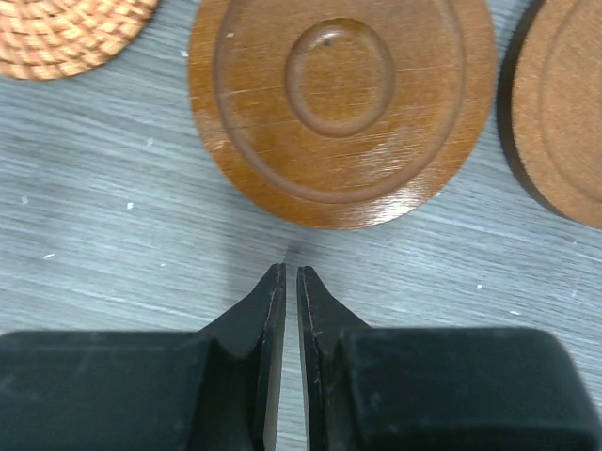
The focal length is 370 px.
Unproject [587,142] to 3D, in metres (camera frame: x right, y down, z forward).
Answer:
(0.110, -0.033, 0.138)

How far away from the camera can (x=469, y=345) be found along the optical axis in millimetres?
34

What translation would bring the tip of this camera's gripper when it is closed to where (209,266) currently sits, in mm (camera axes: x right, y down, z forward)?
(-35, -2, 7)

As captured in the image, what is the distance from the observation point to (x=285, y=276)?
0.152 m

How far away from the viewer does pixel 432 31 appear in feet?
0.418

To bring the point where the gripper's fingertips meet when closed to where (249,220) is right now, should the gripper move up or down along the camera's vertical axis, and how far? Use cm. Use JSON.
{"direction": "up", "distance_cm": 2.2}

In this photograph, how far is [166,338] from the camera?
0.113 feet

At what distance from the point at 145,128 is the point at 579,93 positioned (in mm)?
163

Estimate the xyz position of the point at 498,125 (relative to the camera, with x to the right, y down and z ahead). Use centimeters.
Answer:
(7.9, -4.1, 14.4)

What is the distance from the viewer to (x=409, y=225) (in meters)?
0.153

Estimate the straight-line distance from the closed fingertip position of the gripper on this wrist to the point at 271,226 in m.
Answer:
0.021

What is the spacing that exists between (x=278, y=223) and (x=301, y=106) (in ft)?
0.154

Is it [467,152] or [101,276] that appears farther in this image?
[101,276]

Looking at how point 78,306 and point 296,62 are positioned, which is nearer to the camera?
point 296,62

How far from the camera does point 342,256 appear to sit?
0.512ft

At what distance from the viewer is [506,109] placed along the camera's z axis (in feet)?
0.447

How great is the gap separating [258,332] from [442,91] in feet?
0.351

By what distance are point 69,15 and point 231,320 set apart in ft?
0.406

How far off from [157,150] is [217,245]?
45 mm

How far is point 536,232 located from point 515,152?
0.039 m

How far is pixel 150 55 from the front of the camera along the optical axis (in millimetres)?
137

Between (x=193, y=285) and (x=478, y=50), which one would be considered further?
(x=193, y=285)

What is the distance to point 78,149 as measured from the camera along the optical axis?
14.5cm

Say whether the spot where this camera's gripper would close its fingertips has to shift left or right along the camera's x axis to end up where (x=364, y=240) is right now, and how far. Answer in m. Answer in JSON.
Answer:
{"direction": "right", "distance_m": 0.031}

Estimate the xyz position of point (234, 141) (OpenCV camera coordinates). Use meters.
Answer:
(-0.022, -0.032, 0.135)
